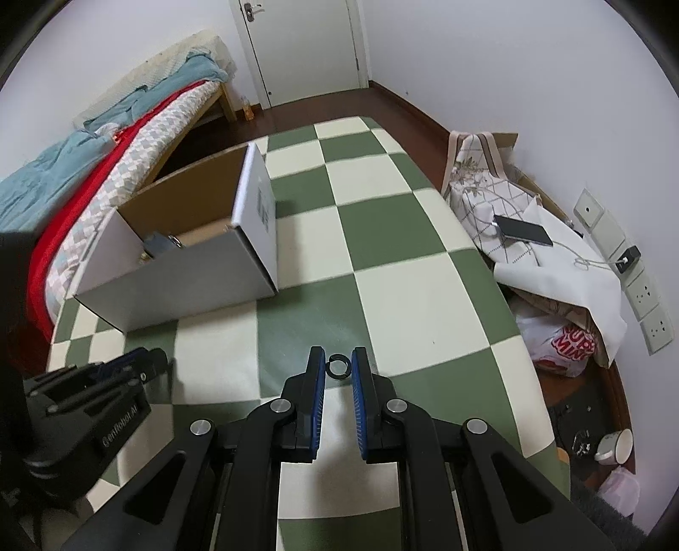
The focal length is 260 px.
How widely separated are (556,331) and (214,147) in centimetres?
198.9

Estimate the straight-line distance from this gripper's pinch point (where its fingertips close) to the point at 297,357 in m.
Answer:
0.043

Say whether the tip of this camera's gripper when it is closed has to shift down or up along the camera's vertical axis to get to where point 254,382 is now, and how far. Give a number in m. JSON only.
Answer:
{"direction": "down", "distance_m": 0.024}

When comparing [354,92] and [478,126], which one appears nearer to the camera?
[478,126]

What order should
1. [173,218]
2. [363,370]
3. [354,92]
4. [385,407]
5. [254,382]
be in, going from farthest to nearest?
[354,92], [173,218], [254,382], [363,370], [385,407]

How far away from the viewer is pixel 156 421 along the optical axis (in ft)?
0.470

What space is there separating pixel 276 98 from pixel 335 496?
94.32 inches

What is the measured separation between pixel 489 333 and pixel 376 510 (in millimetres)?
129

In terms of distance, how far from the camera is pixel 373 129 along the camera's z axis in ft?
1.055

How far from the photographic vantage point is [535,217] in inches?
19.86

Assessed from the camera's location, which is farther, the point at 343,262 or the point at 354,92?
the point at 354,92

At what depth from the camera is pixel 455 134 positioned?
1.735ft

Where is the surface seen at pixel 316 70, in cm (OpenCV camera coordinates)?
(-17.6, -175.8, 156.9)

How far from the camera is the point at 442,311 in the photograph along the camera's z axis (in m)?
0.164

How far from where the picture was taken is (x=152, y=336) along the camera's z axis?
7.28 inches

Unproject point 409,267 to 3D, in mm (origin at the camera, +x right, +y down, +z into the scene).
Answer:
(52, -15, 186)

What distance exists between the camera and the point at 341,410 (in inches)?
5.50

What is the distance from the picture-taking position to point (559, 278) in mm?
354

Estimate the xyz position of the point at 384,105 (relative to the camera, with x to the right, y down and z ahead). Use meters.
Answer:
(0.317, -1.256, 1.462)

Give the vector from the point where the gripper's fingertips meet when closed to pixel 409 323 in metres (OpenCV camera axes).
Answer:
(0.045, -0.014, 0.034)

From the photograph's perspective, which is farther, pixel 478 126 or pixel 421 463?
pixel 478 126

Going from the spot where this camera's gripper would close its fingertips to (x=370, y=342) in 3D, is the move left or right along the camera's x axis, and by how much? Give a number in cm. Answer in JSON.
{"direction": "right", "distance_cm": 1.9}

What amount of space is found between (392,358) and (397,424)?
86 millimetres

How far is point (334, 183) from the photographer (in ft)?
0.836

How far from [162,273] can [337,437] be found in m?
0.149

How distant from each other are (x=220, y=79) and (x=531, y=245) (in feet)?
6.481

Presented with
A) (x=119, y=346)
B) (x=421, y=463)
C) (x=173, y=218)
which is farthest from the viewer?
(x=173, y=218)
